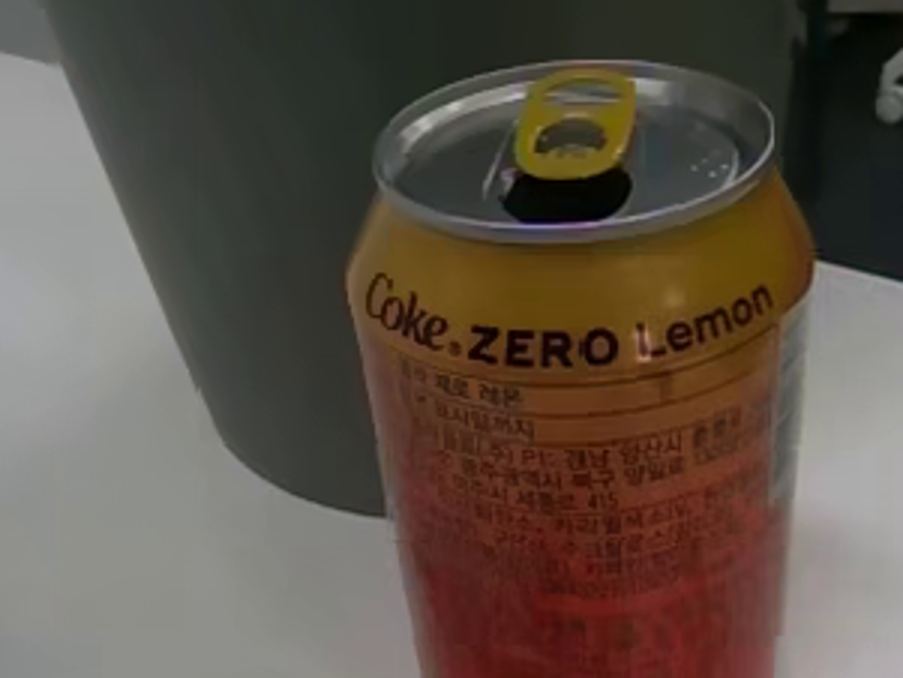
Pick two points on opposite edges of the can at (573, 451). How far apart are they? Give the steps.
Real size ≈ 6.2 cm
Endpoints: (377, 434), (793, 470)
Size in pixels = sqrt((793 - 377)^2 + (470 - 434)^2) = 418 px
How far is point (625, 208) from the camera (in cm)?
15.1
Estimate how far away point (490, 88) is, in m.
0.176
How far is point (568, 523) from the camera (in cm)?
16.1
